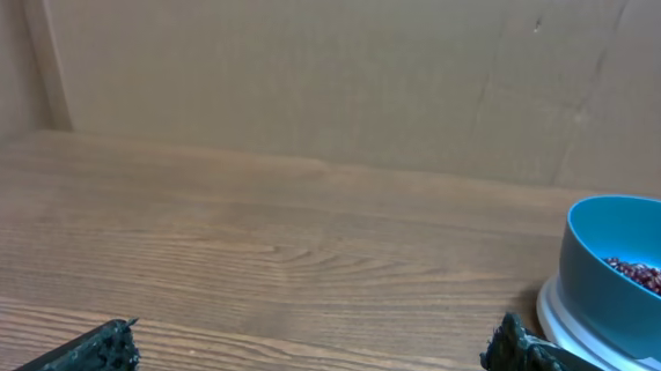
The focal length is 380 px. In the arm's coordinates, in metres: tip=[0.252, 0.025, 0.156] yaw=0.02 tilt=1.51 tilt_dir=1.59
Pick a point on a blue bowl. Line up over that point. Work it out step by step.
Blue bowl: pixel (632, 229)
Where the gripper would land: below the picture
Offset right in the picture ≈ 0.289 m
Offset up in the picture ≈ 0.219 m
Picture right, in the arm's axes = (cos(yaw), sin(yaw)) = (cos(0.02), sin(0.02)) = (1.000, 0.020)
Picture up, in the arm's axes = (-sin(yaw), cos(yaw)) = (-0.020, 1.000)
Move = offset right × picture right + offset up × picture up = 0.289 × (1.000, 0.020) + 0.219 × (-0.020, 1.000) = (0.285, 0.225) m
Target = tip + move = (0.252, 0.025) + (0.285, 0.225) = (0.537, 0.250) m
Distance to move = √(0.285² + 0.225²) = 0.363 m
Lined up before the move (within 0.02 m)? 0.363 ≥ 0.02, so no
